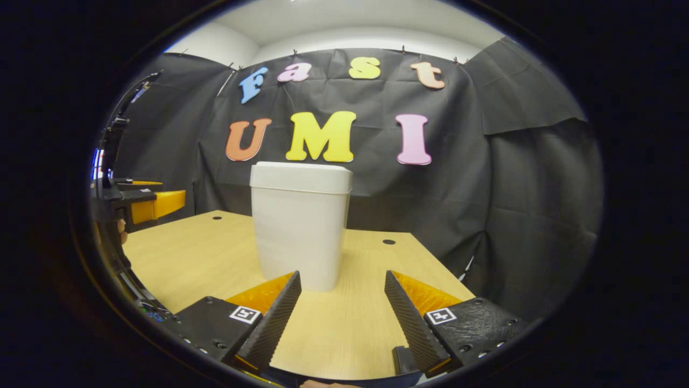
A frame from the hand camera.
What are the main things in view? White bin, wooden table, gripper jaws, colourful letters, black curtain
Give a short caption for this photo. Gripper facing a white bin on a table
What distance is the table at (371, 318) from the camera at? Maybe 25.4cm.
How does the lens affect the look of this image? Fisheye distortion with dark, rounded edges
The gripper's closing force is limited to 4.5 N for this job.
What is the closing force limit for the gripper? The closing force limit is 4.5 N.
Find the depth of the spot at (359, 214). About 82.8cm.
